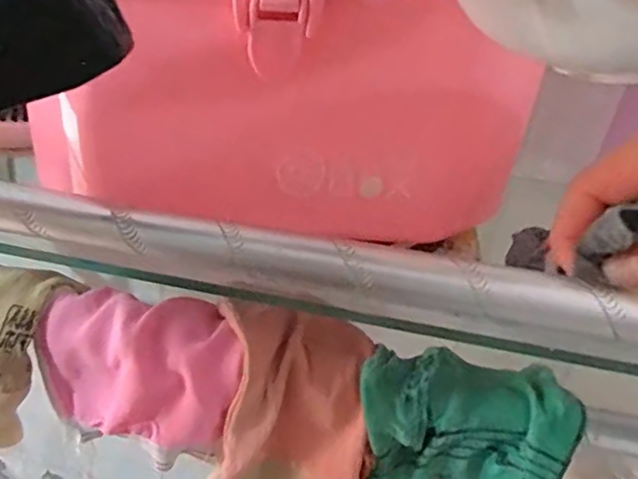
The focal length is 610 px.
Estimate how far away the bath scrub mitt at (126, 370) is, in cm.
33.0
